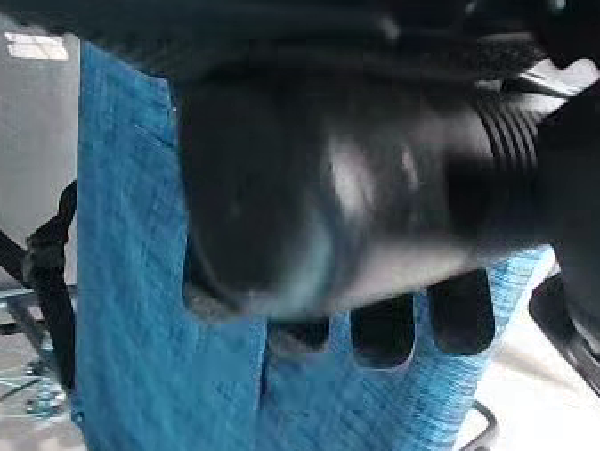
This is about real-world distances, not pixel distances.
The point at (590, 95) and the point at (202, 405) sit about 29.6 centimetres from each other.
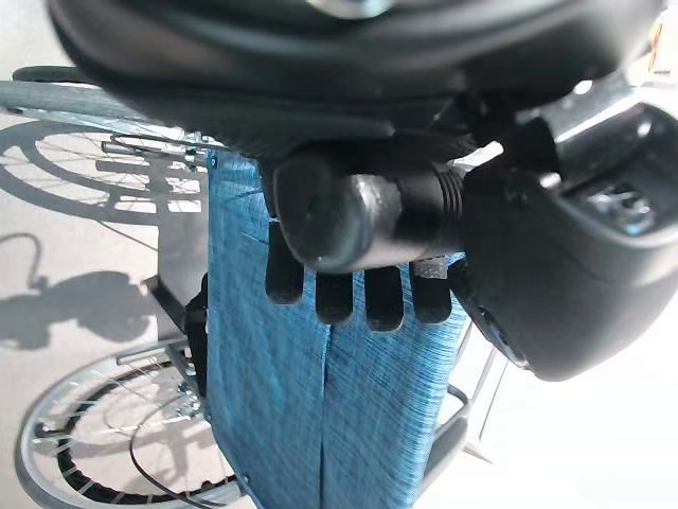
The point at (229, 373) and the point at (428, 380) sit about 30.8 centimetres from each other.
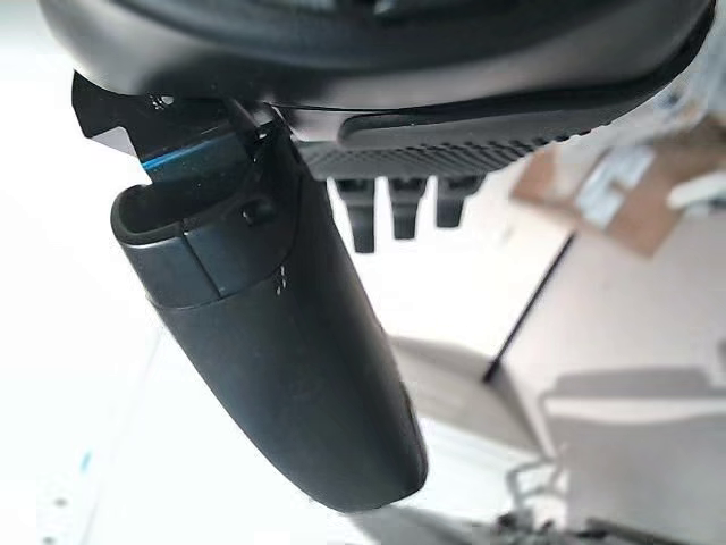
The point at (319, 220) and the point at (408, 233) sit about 10.8 centimetres from each other.
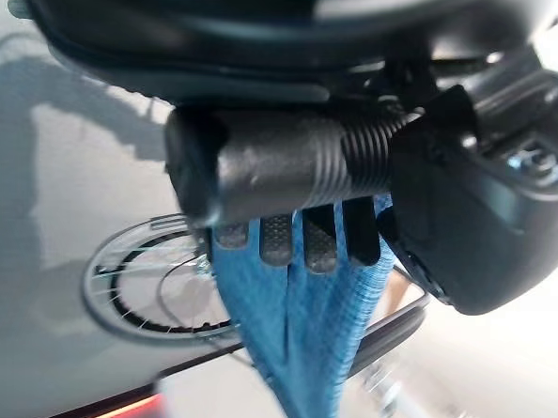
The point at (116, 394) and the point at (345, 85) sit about 139.0 centimetres from each other.
